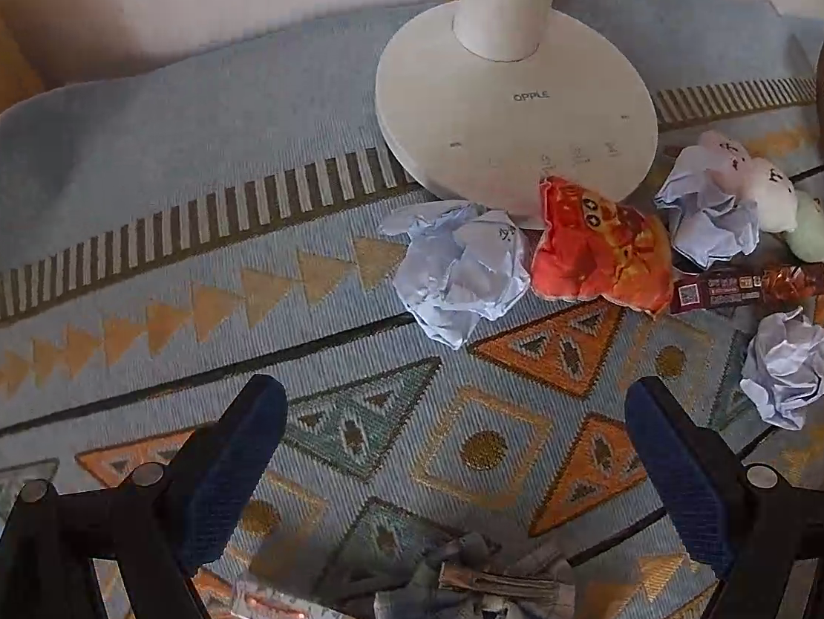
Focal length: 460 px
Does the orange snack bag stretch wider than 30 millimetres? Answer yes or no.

Yes.

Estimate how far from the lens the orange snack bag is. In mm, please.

175

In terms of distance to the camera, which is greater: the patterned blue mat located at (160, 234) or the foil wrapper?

patterned blue mat

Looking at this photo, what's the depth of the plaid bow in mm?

135

